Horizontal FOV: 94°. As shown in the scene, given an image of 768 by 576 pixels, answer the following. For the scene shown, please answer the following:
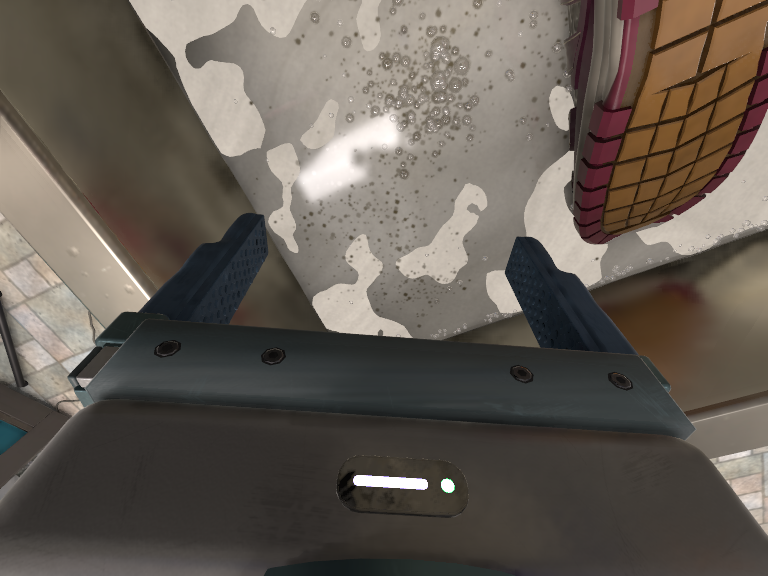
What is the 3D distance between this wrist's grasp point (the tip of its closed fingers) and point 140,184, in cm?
16.8

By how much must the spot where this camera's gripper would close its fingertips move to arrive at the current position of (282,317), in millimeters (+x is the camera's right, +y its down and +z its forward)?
(-94, 46, 157)

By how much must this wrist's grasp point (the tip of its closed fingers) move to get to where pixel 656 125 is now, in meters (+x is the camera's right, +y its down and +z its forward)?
(0.180, -0.089, 0.076)

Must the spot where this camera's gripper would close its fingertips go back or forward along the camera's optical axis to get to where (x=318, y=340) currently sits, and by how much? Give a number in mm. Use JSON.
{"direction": "back", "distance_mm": 87}

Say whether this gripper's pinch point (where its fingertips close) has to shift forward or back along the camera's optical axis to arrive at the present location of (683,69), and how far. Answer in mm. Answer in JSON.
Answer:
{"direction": "forward", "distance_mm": 48}

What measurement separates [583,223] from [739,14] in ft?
0.478

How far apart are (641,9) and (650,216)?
0.597ft

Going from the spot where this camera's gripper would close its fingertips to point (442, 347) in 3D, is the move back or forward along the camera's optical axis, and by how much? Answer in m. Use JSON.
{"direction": "back", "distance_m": 0.085}

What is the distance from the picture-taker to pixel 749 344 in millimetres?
242

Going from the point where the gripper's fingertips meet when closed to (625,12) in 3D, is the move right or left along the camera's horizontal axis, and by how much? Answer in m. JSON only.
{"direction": "right", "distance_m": 0.123}

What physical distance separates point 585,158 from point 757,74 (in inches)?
3.96

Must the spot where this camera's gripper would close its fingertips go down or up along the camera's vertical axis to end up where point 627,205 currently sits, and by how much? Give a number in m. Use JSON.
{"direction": "up", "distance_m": 0.048}

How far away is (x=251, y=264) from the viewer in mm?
143

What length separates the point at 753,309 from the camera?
26.4cm

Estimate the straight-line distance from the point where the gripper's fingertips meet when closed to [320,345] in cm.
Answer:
9.5

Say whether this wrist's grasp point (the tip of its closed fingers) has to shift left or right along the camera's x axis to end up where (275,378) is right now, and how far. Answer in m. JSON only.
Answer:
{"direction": "left", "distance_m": 0.023}

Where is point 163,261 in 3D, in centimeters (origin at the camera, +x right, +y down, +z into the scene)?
(-13.2, -1.6, 21.4)

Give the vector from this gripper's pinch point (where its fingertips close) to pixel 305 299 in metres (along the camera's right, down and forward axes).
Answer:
(-0.086, 0.032, 0.214)

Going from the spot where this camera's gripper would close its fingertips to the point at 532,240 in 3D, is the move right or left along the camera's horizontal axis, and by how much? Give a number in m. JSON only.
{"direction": "right", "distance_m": 0.062}

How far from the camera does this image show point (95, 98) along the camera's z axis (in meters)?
0.211
